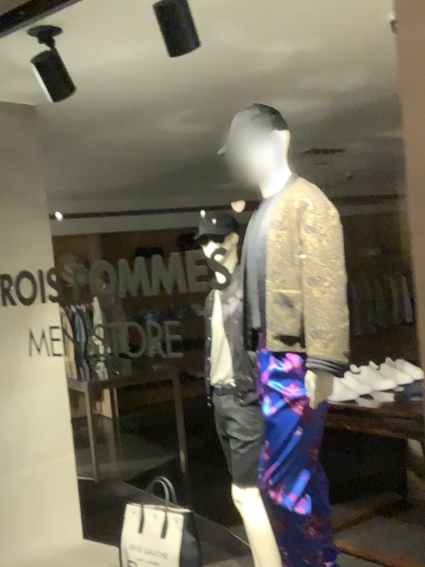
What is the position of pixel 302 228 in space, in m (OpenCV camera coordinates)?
(0.30, -0.18, 2.54)

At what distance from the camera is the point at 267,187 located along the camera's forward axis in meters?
2.58

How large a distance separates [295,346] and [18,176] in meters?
1.92

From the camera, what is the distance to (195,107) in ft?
13.9

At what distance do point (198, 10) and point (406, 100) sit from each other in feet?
4.66

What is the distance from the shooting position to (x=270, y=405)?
2541 mm

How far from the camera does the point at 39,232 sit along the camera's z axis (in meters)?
3.84

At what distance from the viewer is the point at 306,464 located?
2.55m

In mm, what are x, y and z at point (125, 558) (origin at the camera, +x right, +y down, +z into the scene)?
(-374, 1184, 3151)

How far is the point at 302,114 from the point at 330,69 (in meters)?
1.07

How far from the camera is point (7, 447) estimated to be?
353cm

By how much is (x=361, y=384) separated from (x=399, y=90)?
9.69 ft

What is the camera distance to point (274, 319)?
2.51 meters

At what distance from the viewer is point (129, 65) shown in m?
3.28

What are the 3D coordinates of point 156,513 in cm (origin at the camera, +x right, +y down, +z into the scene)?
(-24, 98, 312)

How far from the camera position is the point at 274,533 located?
8.42ft
